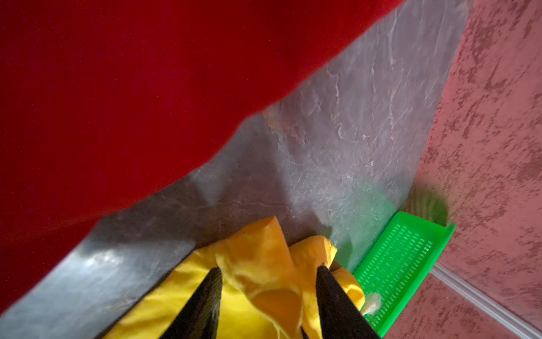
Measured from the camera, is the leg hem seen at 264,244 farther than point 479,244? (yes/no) No.
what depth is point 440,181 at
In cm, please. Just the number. 41.0
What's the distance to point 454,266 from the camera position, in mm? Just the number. 596
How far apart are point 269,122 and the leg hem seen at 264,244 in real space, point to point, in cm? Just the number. 5.7
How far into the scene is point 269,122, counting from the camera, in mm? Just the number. 93
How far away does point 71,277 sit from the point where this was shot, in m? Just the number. 0.067
